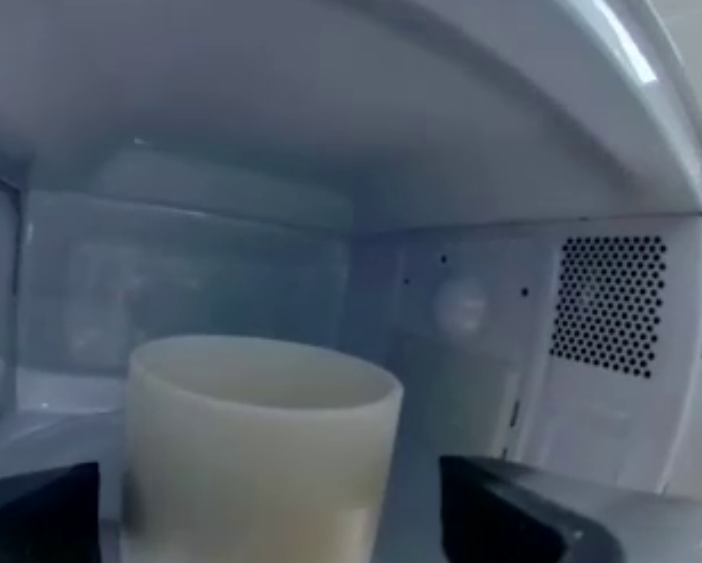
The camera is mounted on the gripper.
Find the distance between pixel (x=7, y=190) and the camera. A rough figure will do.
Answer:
About 16 centimetres from the camera.
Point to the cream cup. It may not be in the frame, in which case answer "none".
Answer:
(x=249, y=491)
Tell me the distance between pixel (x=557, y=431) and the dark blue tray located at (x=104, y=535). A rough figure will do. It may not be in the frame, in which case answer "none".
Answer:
none
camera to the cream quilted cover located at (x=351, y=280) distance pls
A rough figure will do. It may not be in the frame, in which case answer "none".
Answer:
none
